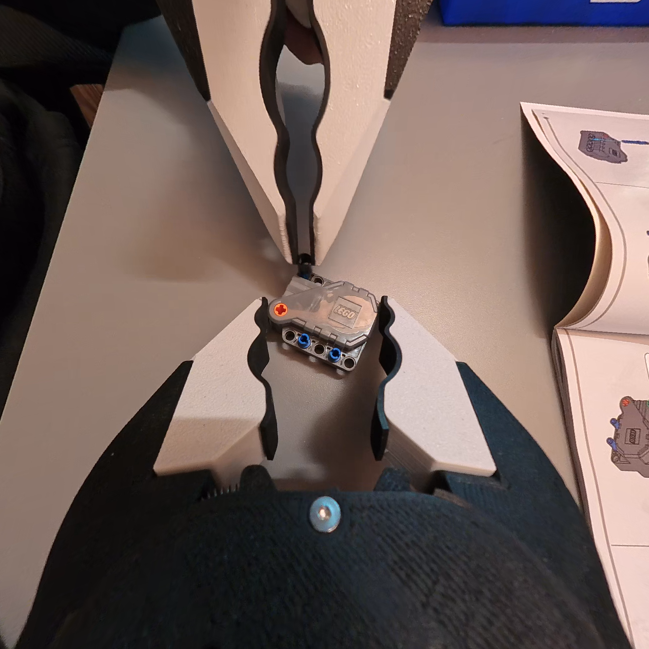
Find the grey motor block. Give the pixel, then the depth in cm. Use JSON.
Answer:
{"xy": [325, 314], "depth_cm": 12.9}

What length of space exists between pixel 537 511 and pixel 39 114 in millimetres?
355

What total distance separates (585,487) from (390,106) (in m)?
0.259

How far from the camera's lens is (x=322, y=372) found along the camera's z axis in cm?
14.5

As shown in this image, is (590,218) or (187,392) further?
(590,218)

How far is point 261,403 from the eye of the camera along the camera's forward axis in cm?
7.6

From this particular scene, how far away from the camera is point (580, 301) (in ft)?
0.450

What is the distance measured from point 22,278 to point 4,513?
0.409 ft

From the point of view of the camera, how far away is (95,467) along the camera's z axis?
6.0 centimetres

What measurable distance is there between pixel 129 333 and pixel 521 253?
233 mm

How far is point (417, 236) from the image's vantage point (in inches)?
6.66

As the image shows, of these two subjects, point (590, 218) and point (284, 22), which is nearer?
point (284, 22)

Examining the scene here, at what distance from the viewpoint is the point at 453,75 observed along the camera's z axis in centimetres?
20.8

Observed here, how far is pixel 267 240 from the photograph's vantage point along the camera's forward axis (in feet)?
0.545

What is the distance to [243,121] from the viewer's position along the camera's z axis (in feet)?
0.316

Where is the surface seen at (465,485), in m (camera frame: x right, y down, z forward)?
(0.030, 0.034, 0.058)

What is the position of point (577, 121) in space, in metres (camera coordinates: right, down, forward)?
(0.176, -0.141, 0.190)

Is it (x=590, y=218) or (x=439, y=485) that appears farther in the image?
(x=590, y=218)
